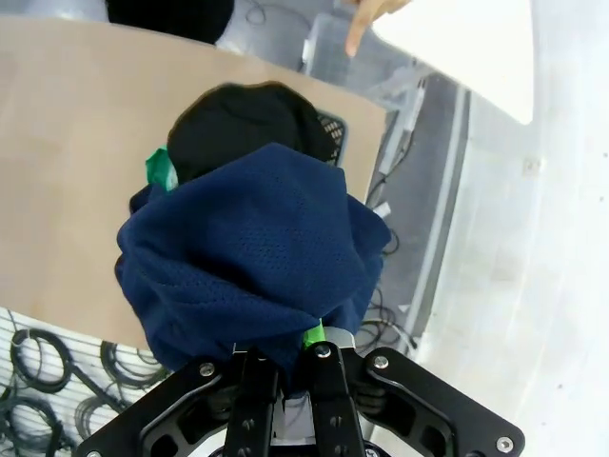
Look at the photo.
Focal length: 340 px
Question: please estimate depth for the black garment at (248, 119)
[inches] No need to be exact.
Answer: 16

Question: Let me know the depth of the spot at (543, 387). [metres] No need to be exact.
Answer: 1.02

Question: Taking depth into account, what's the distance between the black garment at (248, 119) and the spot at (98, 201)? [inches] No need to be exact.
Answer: 13

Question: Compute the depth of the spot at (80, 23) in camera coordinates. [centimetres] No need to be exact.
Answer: 48

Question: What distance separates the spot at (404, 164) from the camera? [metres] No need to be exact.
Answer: 1.76

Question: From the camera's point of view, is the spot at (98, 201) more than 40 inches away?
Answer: nope

